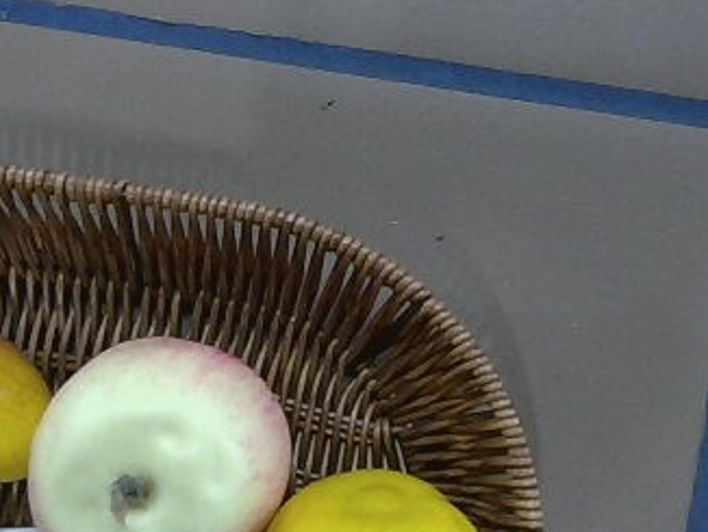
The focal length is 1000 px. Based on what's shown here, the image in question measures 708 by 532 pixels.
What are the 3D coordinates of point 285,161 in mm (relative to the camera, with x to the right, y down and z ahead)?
(-25, -39, 374)

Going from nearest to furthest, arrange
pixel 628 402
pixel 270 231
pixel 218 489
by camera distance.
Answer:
pixel 218 489 → pixel 270 231 → pixel 628 402

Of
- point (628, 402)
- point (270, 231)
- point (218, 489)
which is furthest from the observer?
point (628, 402)

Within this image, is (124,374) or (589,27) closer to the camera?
(124,374)

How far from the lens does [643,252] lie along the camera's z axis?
14.24 inches

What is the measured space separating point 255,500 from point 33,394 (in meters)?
0.088

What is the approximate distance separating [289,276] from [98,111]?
0.103 metres

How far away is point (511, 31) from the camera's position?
367 mm

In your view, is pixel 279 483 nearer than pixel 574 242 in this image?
Yes

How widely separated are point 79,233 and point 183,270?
0.123ft

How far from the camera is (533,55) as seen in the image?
0.366 m

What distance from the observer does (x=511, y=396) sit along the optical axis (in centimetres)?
36.5

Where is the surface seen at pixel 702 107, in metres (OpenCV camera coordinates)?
(0.127, -0.058, 0.360)

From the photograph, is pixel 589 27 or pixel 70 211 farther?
pixel 589 27

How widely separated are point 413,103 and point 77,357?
0.504 ft

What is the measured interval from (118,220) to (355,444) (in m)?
0.114

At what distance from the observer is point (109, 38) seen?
381mm

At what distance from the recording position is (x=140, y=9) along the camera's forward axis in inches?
14.97

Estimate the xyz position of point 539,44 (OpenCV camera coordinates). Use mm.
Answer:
(68, -82, 366)

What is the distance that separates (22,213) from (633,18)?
22.8 cm

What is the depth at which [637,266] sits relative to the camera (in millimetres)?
362

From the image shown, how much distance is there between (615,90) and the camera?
0.363 meters

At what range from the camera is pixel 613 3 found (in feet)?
1.194
